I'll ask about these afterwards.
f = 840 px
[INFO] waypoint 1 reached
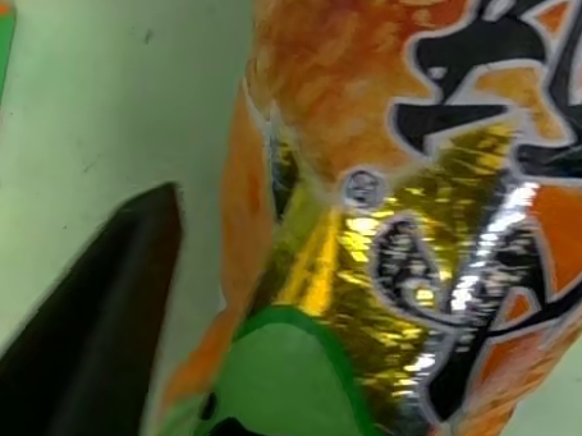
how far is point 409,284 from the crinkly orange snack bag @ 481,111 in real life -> ~20 millimetres.
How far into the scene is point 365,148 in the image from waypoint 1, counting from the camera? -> ~91 millimetres.
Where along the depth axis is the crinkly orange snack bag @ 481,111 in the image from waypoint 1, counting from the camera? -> ~88 millimetres.
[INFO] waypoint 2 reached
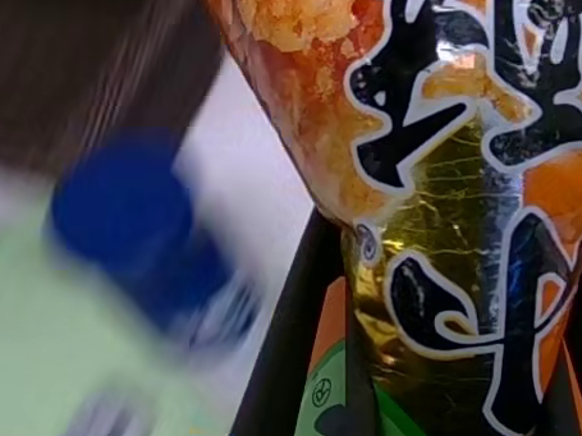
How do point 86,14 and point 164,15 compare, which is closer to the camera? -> Point 164,15.
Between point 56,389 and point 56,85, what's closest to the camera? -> Point 56,389.
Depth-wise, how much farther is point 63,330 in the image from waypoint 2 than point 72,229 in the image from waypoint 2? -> ~196 millimetres.
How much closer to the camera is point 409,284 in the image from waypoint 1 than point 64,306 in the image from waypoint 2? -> 376 millimetres.
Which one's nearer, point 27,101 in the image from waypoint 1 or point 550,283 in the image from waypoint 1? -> Point 550,283 in the image from waypoint 1.
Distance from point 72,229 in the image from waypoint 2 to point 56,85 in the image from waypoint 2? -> ~316 millimetres.
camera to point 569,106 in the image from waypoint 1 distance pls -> ~87 millimetres.
